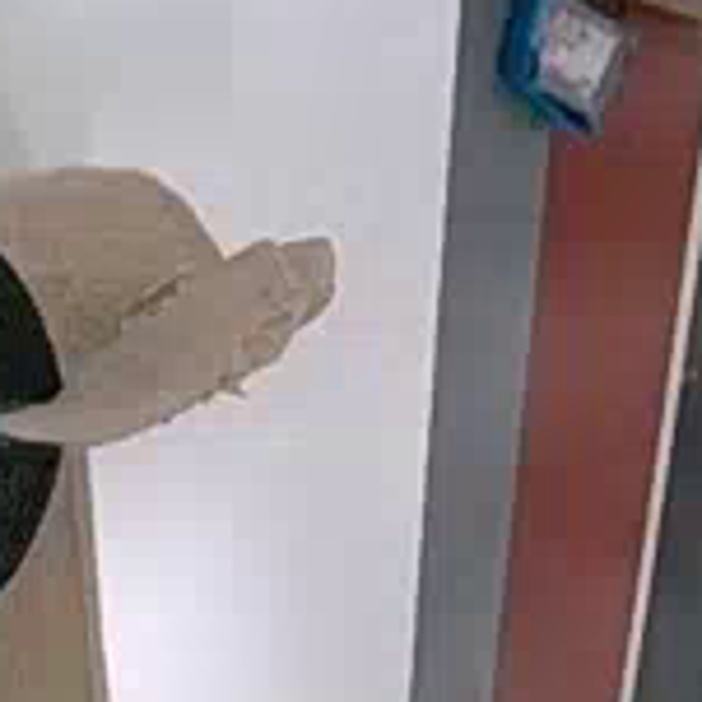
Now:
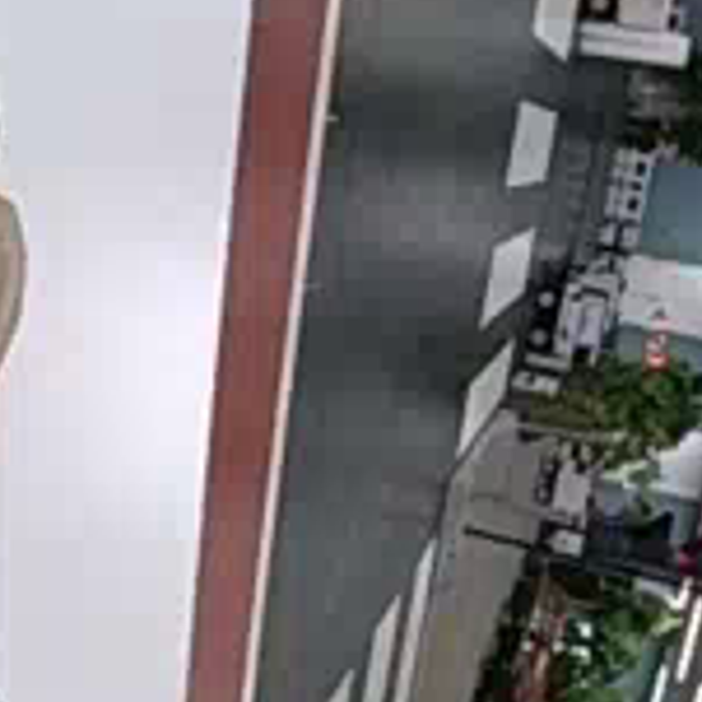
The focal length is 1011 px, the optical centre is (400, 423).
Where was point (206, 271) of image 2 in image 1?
[397, 413]
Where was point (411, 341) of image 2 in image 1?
out of view
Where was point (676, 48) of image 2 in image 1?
out of view
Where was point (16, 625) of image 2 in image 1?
out of view
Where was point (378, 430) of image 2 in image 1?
out of view
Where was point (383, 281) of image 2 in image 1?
out of view
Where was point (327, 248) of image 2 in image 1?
out of view
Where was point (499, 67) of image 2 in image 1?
out of view
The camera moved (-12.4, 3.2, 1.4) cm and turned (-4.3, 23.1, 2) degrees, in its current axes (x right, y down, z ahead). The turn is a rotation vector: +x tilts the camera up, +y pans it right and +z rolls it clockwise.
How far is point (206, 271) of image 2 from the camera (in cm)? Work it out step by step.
Same point in image 1: (397, 413)
Lens distortion: small
Corrected for the turn = (397, 413) rotated by (4.3, -23.1, -2) degrees = (-38, 339)
Disparity in x = -38 - 206 = -244 px
Pixels from centre = -38 - 400 = -438 px
Depth = (focal length · move right - pixels from centre · move ahead) / disparity = (1011 · (-12.4) - (-438) · 1.4) / (-244) = (-12536.4 - (-613.2)) / (-244) = -11923.2 / (-244) = 48.9 cm
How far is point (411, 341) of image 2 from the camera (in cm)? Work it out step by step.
Same point in image 1: out of view, so can't triangulate
Depth ≈ 489.9 cm
